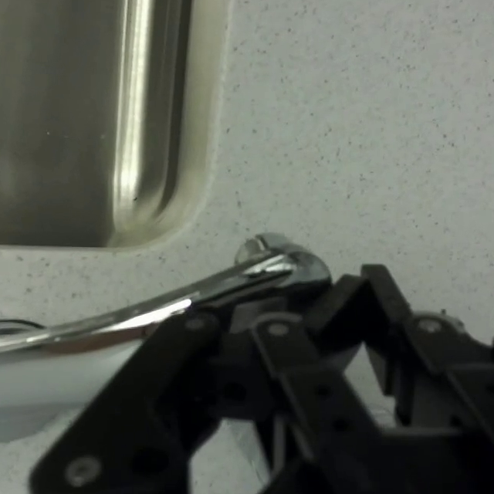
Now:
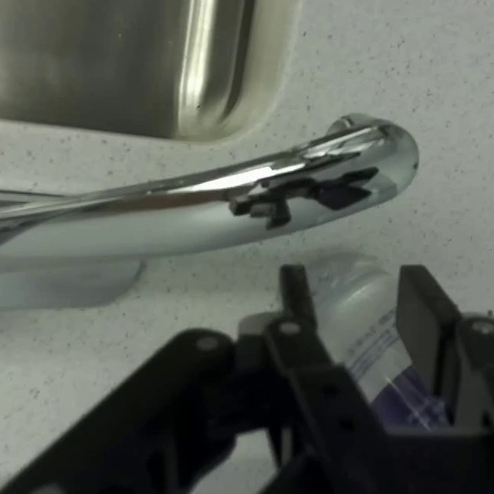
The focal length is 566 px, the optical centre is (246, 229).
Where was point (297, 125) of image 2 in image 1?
[229, 222]
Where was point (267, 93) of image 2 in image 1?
[196, 191]
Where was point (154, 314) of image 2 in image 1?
hidden
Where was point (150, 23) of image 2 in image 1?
[79, 119]
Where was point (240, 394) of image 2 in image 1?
on the gripper
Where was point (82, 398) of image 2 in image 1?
out of view
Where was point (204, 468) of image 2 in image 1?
on the gripper
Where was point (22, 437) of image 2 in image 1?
out of view
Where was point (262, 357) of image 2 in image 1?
on the gripper
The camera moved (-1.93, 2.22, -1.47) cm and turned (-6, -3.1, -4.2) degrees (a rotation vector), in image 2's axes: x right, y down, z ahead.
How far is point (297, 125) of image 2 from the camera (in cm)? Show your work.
Same point in image 1: (229, 222)
Lens distortion: small
With the camera's turn undone = (229, 222) rotated by (6, 3.1, 4.2) degrees = (262, 162)
Parallax in y = 162 - 125 = 37 px
Pixels from centre = 162 - 229 = -67 px
Depth = (focal length * move down - pixels from centre * move ahead) / parallax = (566 * 2.22 - (-67) * (-1.47)) / 37 = (1256.52 - 98.49) / 37 = 1158.03 / 37 = 31.3 cm
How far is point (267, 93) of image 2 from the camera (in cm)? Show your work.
Same point in image 1: (196, 191)
Lens distortion: small
With the camera's turn undone = (196, 191) rotated by (6, 3.1, 4.2) degrees = (231, 129)
Parallax in x = 231 - 267 = -36 px
Pixels from centre = 231 - 246 = -15 px
Depth = (focal length * move right - pixels from centre * move ahead) / parallax = (566 * (-1.93) - (-15) * (-1.47)) / (-36) = (-1092.38 - 22.05) / (-36) = -1114.43 / (-36) = 31.0 cm
